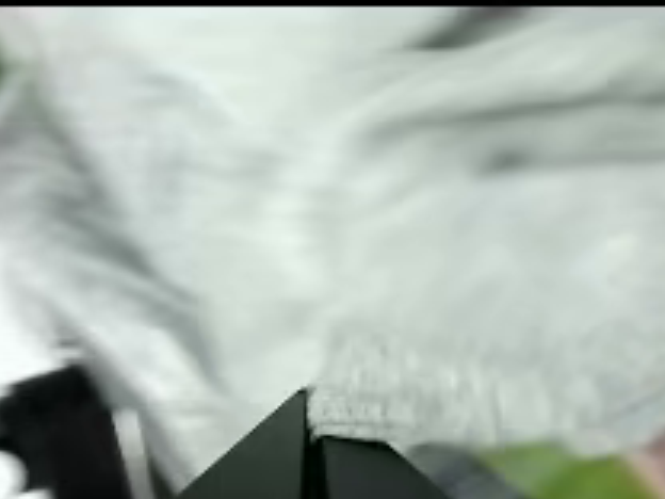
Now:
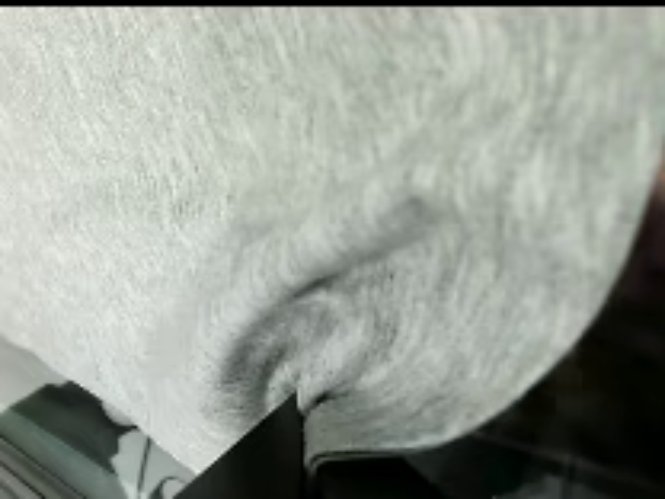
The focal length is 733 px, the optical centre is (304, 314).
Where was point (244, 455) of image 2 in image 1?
on the gripper
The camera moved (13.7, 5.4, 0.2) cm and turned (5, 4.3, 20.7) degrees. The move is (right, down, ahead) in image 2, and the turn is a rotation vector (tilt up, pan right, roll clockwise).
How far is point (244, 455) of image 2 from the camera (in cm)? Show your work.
Same point in image 1: it moves with the camera, so can't triangulate
Depth ≈ 15.0 cm
